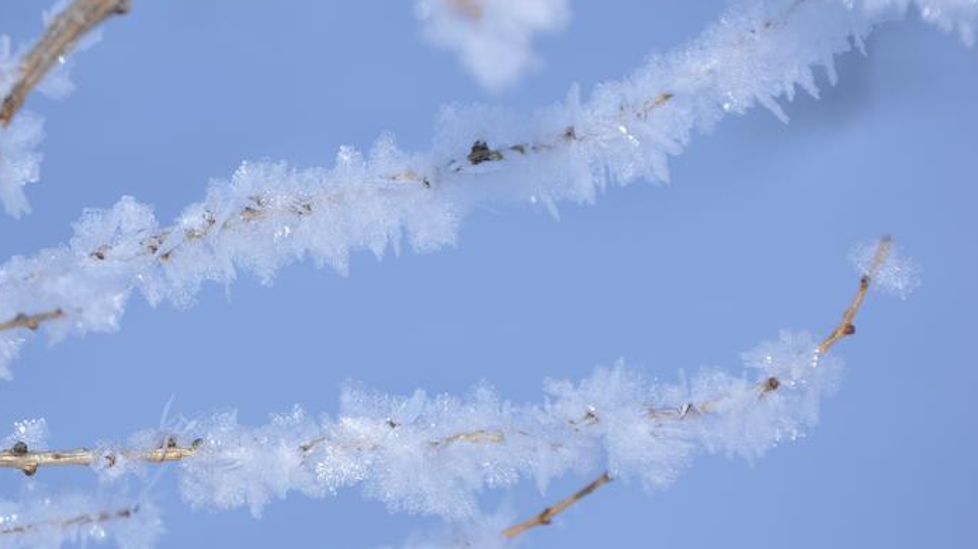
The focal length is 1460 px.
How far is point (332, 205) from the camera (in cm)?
22.9
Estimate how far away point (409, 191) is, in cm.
22.5
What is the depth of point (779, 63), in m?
0.214
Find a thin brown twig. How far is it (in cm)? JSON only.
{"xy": [187, 451], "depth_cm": 23.7}
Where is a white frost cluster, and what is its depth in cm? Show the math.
Position in the image: (513, 437)
Edges: (186, 478), (836, 379)
Size in the image = √((836 - 186)² + (478 - 379)²) = 657 px
Actual size ≈ 10.4 cm
Depth = focal length × actual size / size in the image = 1460 × 10.4 / 657 = 23.1 cm
